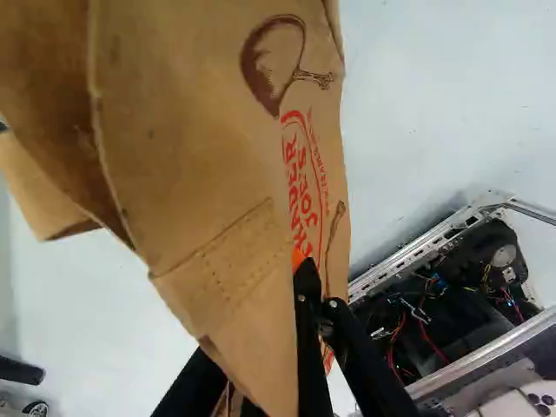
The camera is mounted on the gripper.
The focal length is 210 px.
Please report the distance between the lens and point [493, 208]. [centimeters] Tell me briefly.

44.1 cm, roughly.

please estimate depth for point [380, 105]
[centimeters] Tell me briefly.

The camera is 44.6 cm from point [380, 105].

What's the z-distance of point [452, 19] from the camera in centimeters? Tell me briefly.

It's roughly 39.1 cm from the lens.

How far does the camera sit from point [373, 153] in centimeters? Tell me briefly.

Depth: 48.4 cm.

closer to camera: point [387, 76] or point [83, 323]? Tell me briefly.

I'd say point [387, 76].

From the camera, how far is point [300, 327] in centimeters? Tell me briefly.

It's about 11.0 cm away.

